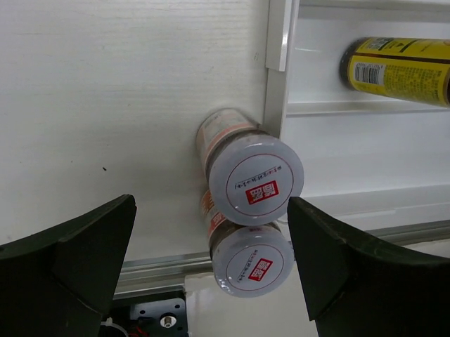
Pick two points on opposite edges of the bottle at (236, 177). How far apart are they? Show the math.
Real size ≈ 5.5 cm
Opposite edges: (216, 204), (269, 134)
Size in pixels = √((269 − 216)² + (204 − 134)²) = 88 px
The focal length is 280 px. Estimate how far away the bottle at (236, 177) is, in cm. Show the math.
Depth = focal length × real size / size in pixels = 280 × 5.5 / 88 = 17.5 cm
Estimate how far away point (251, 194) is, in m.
0.176
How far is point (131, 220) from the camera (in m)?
0.148
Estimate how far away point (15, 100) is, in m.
0.214
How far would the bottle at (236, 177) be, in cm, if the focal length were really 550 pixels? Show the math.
Depth = focal length × real size / size in pixels = 550 × 5.5 / 88 = 34.4 cm
